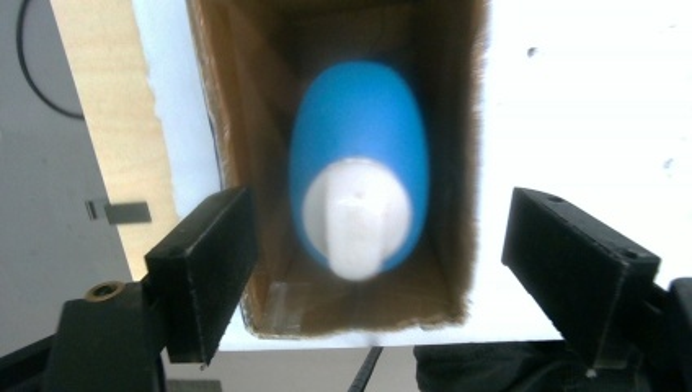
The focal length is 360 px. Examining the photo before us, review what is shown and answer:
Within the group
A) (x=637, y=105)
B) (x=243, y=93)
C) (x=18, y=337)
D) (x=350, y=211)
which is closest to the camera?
(x=350, y=211)

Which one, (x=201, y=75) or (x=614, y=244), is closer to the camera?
(x=614, y=244)

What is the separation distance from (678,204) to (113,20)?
0.50 meters

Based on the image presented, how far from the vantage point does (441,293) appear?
16.0cm

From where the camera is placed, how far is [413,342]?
0.34 meters

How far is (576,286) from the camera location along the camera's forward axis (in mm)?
75

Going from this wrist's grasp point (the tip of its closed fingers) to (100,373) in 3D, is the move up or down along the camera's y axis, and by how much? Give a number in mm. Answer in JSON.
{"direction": "down", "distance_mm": 17}

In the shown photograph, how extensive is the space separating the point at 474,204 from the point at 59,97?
1.23 metres

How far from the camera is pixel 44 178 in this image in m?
1.05

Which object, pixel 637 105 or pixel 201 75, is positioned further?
pixel 637 105

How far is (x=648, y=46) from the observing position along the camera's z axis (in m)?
0.26

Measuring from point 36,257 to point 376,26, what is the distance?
138.1 centimetres

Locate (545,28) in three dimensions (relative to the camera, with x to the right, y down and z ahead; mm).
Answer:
(148, -124, 260)

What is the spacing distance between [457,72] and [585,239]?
0.08 meters

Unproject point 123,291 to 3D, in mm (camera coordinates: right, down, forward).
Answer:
(-40, 17, 64)

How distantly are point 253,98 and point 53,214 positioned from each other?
4.138ft

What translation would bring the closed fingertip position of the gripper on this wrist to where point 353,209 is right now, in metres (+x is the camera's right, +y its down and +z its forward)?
(-0.007, -0.003, 0.013)

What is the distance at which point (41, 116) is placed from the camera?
1.00 metres

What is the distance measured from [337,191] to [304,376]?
3.919ft

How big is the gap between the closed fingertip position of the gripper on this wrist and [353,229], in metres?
0.02

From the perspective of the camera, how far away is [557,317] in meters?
0.08

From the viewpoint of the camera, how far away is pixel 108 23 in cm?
30.2

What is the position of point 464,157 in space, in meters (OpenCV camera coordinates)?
(0.044, -0.014, 0.131)

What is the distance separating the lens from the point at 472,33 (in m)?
0.12

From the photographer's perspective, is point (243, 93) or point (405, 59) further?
point (405, 59)

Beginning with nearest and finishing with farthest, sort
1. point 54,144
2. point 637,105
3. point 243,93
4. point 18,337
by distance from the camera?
point 243,93 < point 637,105 < point 54,144 < point 18,337

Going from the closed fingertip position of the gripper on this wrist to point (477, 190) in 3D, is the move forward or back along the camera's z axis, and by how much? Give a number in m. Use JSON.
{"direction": "forward", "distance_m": 0.019}
